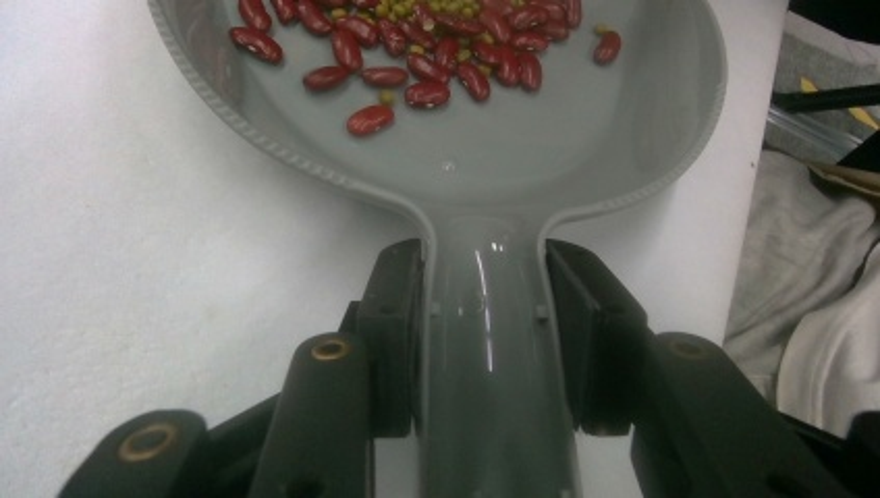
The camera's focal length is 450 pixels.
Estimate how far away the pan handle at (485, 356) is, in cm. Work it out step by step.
Actual size ≈ 2.5 cm
Endpoints: (422, 356), (559, 356)
Size in the image = 559 − 422 = 137 px
Distance from the camera = focal length × actual size ÷ size in the image = 450 × 2.5 ÷ 137 = 8.2 cm
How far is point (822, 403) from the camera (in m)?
0.231
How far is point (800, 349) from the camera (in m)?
0.248
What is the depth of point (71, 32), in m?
0.137
